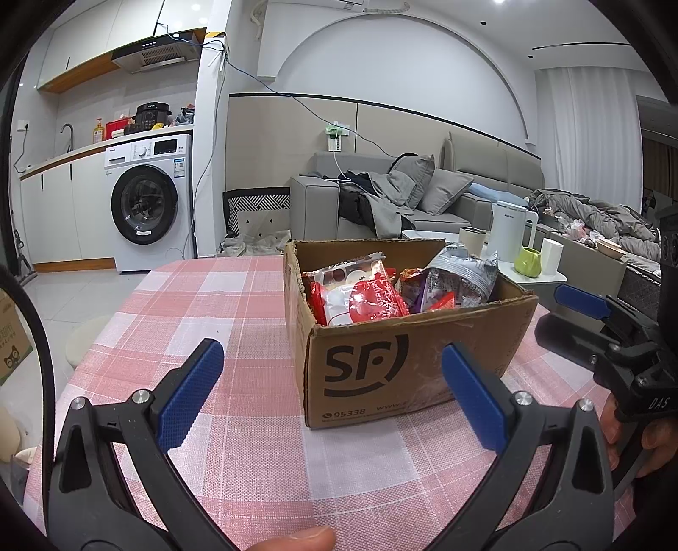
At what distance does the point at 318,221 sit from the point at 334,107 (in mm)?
1302

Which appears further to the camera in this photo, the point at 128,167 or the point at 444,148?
the point at 444,148

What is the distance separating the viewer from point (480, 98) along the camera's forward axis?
2.359 meters

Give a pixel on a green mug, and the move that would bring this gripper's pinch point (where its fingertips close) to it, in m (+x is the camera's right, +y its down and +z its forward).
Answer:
(528, 262), offset (0.862, -0.056, 0.771)

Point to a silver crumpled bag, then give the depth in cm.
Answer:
(462, 271), 24.3 cm

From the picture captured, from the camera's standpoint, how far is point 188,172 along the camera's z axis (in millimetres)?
1652

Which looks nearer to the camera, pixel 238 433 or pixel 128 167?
pixel 238 433

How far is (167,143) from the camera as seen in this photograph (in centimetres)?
148.3

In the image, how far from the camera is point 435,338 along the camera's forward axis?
192 mm

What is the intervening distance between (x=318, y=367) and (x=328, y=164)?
7.691ft

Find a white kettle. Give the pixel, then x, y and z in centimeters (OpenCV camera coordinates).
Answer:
[511, 231], at (87.0, -17.3, 103.3)

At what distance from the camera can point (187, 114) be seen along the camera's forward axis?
5.086 feet

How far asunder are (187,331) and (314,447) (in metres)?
0.262

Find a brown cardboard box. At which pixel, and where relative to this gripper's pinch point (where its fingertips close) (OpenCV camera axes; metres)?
(403, 373), offset (0.062, 0.056, 0.074)

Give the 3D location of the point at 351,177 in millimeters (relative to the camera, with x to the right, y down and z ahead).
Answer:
(178, -767, 2144)

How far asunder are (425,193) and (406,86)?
125.5 cm

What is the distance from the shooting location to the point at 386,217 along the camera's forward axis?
1.769 metres

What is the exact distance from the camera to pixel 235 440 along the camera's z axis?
0.645ft

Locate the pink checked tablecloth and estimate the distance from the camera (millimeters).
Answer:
[237,305], 431 millimeters

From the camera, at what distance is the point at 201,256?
1.913m

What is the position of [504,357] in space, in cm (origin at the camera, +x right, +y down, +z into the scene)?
(19.2, 9.9, 22.9)

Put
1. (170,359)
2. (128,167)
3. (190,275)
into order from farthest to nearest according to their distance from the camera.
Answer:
(128,167), (190,275), (170,359)
